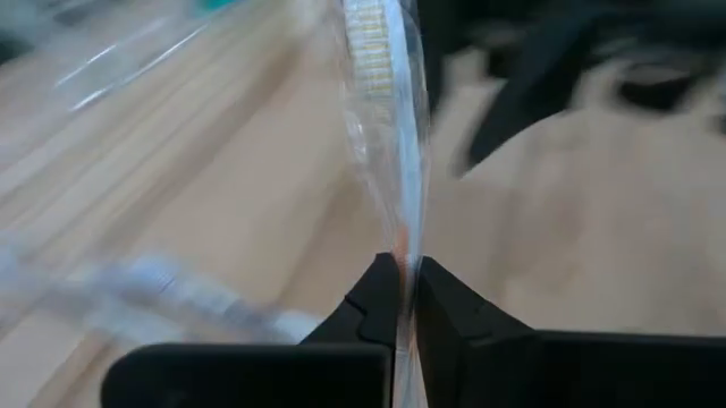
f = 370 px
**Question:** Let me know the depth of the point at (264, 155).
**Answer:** About 31.5 cm.

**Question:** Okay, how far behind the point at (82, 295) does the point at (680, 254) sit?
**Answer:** About 4.0 cm.

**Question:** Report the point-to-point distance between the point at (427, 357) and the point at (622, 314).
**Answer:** About 22.7 cm.

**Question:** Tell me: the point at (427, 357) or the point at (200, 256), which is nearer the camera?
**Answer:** The point at (427, 357).

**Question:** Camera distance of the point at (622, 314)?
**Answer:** About 24.2 cm.

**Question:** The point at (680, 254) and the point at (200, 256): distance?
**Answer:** About 35.2 cm.

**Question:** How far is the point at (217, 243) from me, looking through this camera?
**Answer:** About 26.1 cm.

